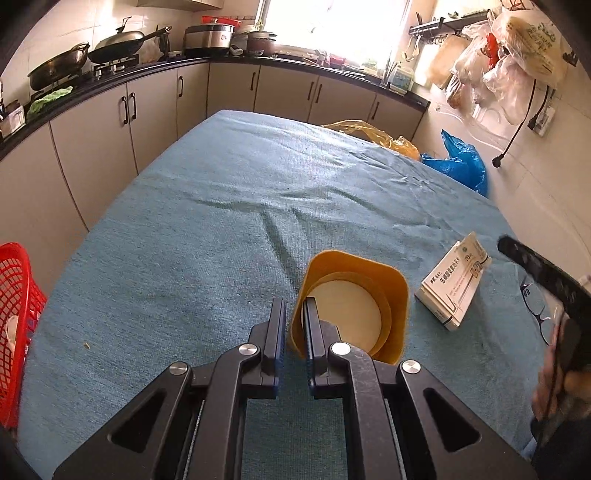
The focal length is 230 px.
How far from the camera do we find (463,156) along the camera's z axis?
0.641m

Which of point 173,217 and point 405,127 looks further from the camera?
point 405,127

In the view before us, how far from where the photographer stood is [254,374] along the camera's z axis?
0.226 feet

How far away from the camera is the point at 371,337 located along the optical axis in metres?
0.124

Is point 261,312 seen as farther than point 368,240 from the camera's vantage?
No

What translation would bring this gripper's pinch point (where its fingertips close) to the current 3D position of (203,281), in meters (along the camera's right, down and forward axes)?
(-0.060, -0.011, 0.010)

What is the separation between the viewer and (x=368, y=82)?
106.1 centimetres

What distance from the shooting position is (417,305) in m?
0.165

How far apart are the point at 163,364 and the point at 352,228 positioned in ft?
0.618

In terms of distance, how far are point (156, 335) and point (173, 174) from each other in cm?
16.8

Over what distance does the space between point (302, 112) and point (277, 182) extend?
1.292 meters

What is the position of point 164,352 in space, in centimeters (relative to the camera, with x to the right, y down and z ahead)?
(-7.4, 6.1, 10.4)

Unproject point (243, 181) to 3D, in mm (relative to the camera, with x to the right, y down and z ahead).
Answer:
(-52, -65, 221)

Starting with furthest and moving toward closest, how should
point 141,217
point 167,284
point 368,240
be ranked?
point 368,240 > point 141,217 > point 167,284

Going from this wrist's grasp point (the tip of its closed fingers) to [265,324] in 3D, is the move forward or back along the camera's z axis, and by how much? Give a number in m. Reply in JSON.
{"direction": "back", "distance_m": 0.031}

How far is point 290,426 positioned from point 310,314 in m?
0.066

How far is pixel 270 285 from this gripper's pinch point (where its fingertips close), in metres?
0.027

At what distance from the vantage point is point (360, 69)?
1352 millimetres

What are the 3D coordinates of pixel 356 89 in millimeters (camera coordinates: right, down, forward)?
(379, -950, 1102)

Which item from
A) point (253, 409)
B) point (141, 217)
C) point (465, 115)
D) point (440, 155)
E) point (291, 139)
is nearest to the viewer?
point (253, 409)

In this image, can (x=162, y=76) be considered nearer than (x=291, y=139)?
No

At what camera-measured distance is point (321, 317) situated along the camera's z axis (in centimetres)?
12.6

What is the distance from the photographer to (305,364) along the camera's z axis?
12.0 cm

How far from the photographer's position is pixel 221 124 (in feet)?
1.026

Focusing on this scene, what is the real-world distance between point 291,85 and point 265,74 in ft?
0.599

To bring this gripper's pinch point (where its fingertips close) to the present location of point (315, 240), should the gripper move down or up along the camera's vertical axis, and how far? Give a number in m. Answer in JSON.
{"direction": "up", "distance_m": 0.039}

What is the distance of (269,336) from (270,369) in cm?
1.7
